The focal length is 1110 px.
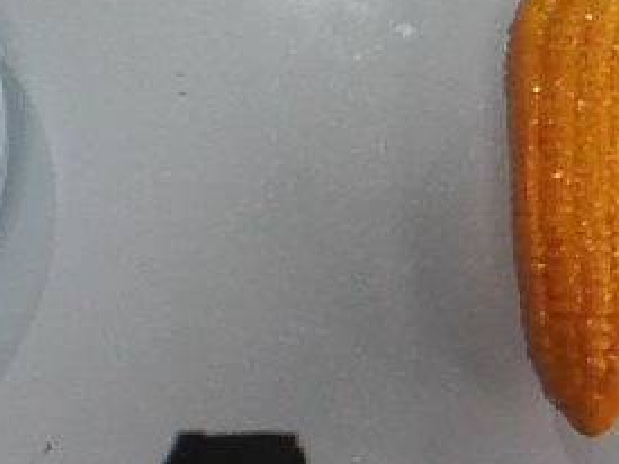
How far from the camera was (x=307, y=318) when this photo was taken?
0.344 m

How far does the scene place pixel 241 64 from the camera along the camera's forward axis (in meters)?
0.374

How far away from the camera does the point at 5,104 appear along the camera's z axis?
1.248 ft

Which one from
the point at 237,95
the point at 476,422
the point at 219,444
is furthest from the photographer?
the point at 237,95

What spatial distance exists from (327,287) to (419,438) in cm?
5.5

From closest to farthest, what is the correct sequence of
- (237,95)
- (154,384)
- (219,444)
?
(219,444) → (154,384) → (237,95)

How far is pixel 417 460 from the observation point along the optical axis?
0.326m

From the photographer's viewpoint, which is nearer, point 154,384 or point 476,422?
point 476,422

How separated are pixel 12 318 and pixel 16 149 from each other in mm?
57

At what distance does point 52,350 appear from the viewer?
0.357 m

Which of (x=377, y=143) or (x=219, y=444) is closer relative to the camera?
(x=219, y=444)

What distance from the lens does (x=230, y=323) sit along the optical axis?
1.144 feet

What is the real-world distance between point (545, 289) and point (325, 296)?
0.254 feet

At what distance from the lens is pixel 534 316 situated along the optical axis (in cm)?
29.8

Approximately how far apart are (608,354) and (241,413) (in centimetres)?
11.4

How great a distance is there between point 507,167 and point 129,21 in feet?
0.456

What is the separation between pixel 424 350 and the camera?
334mm

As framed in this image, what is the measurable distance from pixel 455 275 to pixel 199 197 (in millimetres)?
87

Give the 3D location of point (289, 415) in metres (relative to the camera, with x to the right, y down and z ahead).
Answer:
(-0.006, 0.055, 0.337)

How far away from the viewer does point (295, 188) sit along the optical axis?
35.7 cm

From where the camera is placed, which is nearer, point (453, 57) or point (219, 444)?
point (219, 444)

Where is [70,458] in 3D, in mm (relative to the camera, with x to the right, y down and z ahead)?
(-70, 67, 346)

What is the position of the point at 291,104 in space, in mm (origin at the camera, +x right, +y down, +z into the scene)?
(-6, -42, 366)
